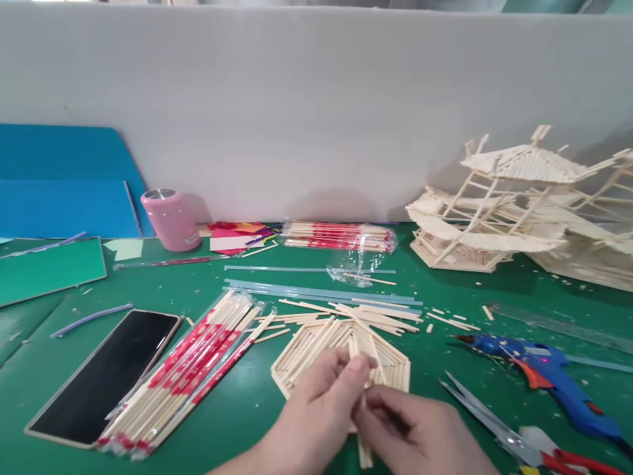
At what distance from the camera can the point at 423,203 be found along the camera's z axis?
1.642 feet

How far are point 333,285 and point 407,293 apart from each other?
0.119 meters

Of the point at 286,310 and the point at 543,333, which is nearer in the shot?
the point at 286,310

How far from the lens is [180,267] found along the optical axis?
1.276 ft

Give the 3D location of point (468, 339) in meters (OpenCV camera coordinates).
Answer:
(0.186, 0.170, 0.325)

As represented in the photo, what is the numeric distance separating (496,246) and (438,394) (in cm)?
26.5

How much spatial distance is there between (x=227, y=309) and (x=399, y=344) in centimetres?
23.7

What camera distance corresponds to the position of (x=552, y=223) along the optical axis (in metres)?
0.442

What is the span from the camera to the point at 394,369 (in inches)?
11.22

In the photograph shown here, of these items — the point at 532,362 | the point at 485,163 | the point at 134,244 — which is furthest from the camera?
the point at 134,244

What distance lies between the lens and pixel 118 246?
16.19 inches

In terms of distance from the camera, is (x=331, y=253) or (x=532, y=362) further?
(x=331, y=253)

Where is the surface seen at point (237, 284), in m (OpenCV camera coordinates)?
(-0.127, 0.101, 0.364)

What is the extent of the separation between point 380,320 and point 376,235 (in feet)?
0.751

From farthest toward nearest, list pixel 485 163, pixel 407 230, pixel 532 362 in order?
pixel 407 230, pixel 485 163, pixel 532 362

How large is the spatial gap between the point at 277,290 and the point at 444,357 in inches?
9.52

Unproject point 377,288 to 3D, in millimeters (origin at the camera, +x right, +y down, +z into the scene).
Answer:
(97, 112, 409)

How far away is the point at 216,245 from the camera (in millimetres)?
443

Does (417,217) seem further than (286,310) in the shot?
Yes

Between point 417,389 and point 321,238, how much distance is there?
0.324 metres

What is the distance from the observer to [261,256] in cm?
43.5

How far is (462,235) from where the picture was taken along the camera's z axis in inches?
15.57

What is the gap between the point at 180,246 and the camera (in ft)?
1.340
